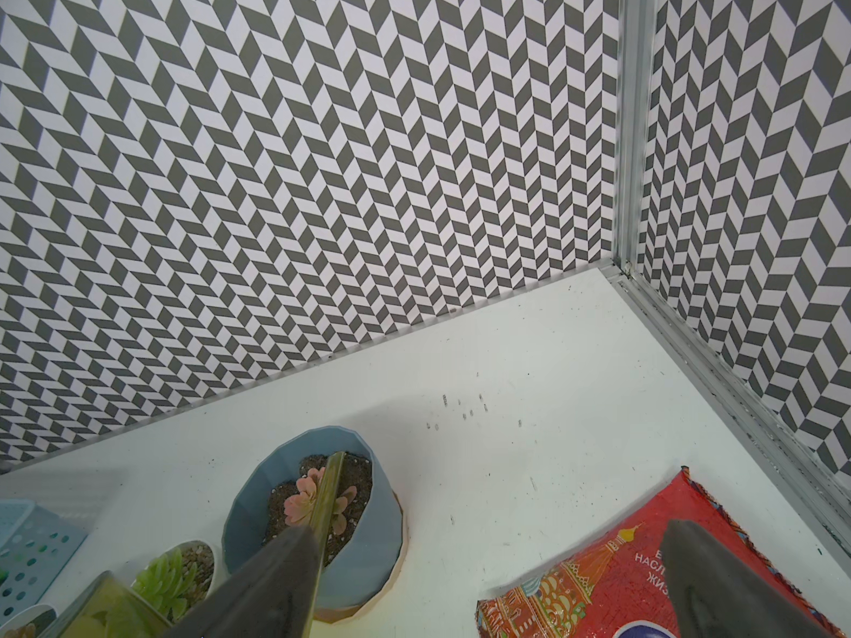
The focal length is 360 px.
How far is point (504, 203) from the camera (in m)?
0.578
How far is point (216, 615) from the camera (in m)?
0.070
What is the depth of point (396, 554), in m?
0.352
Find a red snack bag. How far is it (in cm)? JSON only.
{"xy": [600, 596], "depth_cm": 28.8}
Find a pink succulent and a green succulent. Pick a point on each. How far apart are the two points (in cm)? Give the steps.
Pink succulent: at (301, 501), depth ≈ 30.9 cm
Green succulent: at (164, 582), depth ≈ 31.3 cm
Offset in the image plane ≈ 13.8 cm
Depth offset = 31.3 - 30.9 = 0.4 cm
Distance = √(offset in the image plane² + depth offset²) = √(13.8² + 0.4²) = 13.8 cm
